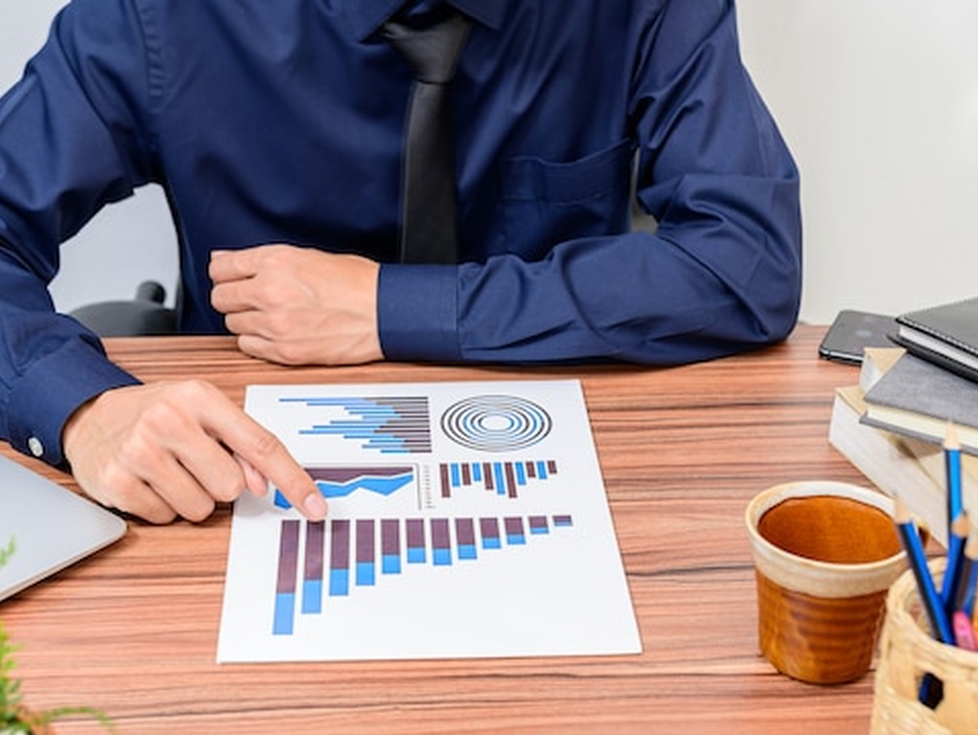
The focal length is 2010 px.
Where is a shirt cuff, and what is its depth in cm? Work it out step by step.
Location: (58, 398)
Opposite edges: (11, 445), (101, 353)
Size in pixels = sqrt((101 - 11)^2 + (445 - 353)^2) = 129 px
Real size ≈ 7.7 cm
Depth = focal length * real size / size in pixels = 2010 * 7.7 / 129 = 120.0 cm
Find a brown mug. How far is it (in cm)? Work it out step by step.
Location: (823, 576)
Opposite edges: (819, 682), (825, 482)
Size in pixels = sqrt((825 - 819)^2 + (682 - 482)^2) = 200 px
Real size ≈ 9.9 cm
Depth = focal length * real size / size in pixels = 2010 * 9.9 / 200 = 99.5 cm
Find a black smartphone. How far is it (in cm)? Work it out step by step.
Location: (856, 336)
Opposite edges: (821, 349), (895, 320)
Size in pixels = sqrt((895 - 821)^2 + (349 - 320)^2) = 79 px
Real size ≈ 5.3 cm
Depth = focal length * real size / size in pixels = 2010 * 5.3 / 79 = 134.8 cm
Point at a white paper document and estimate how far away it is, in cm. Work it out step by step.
Location: (430, 531)
Opposite edges: (230, 543), (610, 519)
Size in pixels = sqrt((610 - 230)^2 + (543 - 519)^2) = 381 px
Real size ≈ 20.9 cm
Depth = focal length * real size / size in pixels = 2010 * 20.9 / 381 = 110.3 cm
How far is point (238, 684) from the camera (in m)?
0.99
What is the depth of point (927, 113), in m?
1.76
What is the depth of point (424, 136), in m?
1.40
